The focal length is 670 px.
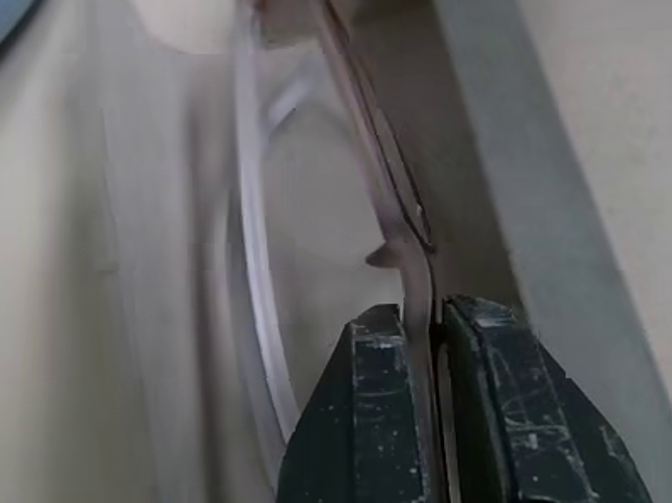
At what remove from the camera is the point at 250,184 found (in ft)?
0.485

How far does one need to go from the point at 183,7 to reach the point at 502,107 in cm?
10.4

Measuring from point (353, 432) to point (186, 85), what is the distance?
0.381 ft

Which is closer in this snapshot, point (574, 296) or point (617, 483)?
point (617, 483)

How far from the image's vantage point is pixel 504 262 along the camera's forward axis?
0.114m

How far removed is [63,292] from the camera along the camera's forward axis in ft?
0.530

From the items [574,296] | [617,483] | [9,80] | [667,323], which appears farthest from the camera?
[9,80]

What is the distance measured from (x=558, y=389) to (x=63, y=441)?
11.7 cm

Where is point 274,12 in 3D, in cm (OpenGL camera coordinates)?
(-1.4, 5.5, -15.2)

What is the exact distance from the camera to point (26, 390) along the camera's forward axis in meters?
0.155

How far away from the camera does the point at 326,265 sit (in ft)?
0.468

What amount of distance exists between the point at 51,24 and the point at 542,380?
6.92 inches

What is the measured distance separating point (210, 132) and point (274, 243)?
3.3 cm

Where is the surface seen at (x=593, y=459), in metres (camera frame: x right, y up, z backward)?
(0.025, -0.021, -0.065)

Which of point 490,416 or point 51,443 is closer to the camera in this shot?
point 490,416

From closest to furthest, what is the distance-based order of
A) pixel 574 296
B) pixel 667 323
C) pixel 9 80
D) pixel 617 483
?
pixel 617 483 < pixel 574 296 < pixel 667 323 < pixel 9 80

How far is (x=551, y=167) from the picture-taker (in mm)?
118

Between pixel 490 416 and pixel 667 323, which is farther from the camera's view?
pixel 667 323

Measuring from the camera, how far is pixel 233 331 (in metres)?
0.142

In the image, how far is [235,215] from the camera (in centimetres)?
14.9

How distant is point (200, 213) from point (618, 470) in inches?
4.26

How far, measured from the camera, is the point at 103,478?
14.4 centimetres

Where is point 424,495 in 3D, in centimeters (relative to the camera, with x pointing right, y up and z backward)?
(0.8, -2.3, -6.2)
